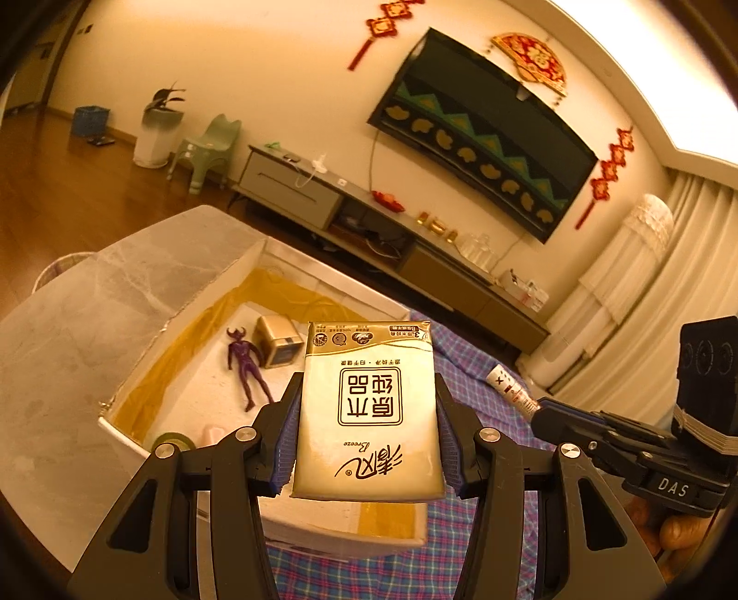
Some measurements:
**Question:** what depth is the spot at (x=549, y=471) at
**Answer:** 2.4 in.

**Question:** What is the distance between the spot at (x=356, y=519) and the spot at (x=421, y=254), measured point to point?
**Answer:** 55.8 in.

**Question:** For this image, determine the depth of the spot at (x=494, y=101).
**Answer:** 48.6 in.

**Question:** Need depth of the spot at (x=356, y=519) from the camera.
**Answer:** 9.1 in.

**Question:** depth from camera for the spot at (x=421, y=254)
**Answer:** 59.8 in.

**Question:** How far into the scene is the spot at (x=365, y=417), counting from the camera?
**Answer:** 3.8 in.

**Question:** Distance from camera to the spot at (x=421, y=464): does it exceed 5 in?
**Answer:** No.

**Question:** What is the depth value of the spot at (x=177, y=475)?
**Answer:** 2.2 in.

